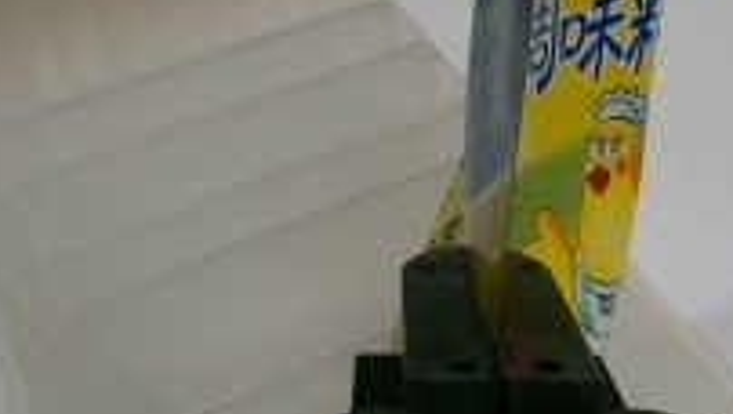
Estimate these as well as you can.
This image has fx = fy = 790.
Input: From where this photo was taken, how far away is the surface at 205,23? Reply in plain English.
Output: The scene depth at the surface at 205,23 is 10.8 inches.
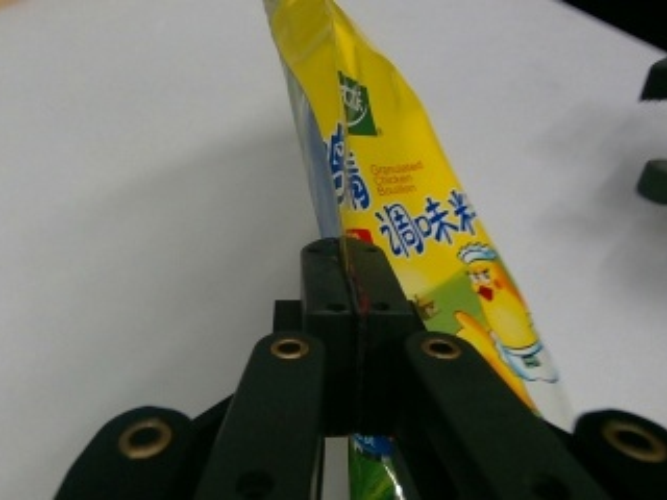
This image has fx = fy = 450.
Input: From where this photo was taken, how far away is the pouch at pixel 405,198? Reply in plain English.
Output: The scene depth at the pouch at pixel 405,198 is 6.4 inches.
